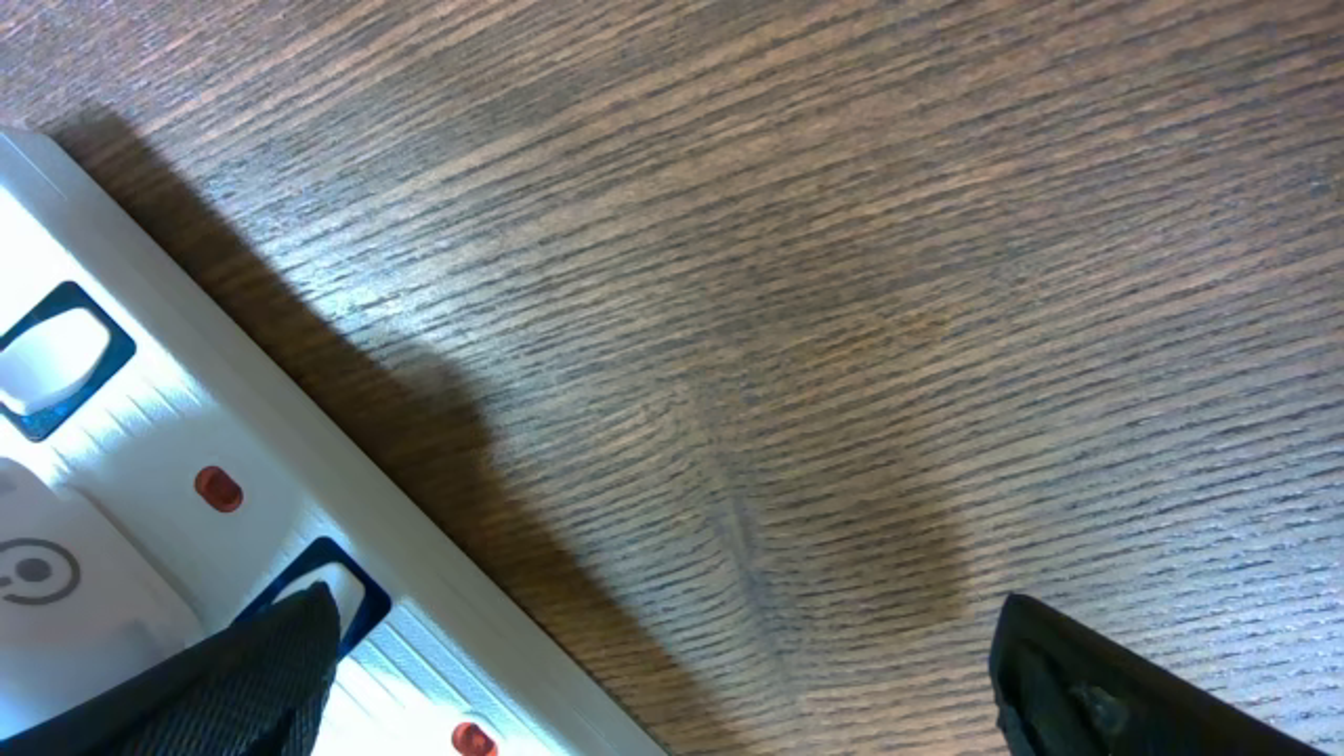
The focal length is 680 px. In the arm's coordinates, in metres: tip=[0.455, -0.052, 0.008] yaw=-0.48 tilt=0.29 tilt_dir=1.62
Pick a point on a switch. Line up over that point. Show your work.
Switch: at (49, 358)
Spot straight below the gripper: (681, 568)
Gap right in the image: about -0.094 m
Gap up in the image: about 0.034 m
Image right, in the arm's axes = (cos(yaw), sin(yaw)) = (cos(-0.48), sin(-0.48)) = (0.887, -0.462)
Image up, in the arm's axes = (-sin(yaw), cos(yaw)) = (0.462, 0.887)
Move = gap right * image right + gap up * image up = -0.094 * (0.887, -0.462) + 0.034 * (0.462, 0.887) = (-0.068, 0.074) m
Goal = tip + move = (0.455, -0.052) + (-0.068, 0.074) = (0.387, 0.022) m
Length of the move = sqrt((-0.068)^2 + 0.074^2) = 0.100 m
Already lined up (within 0.02 m)? 0.100 >= 0.02, so no
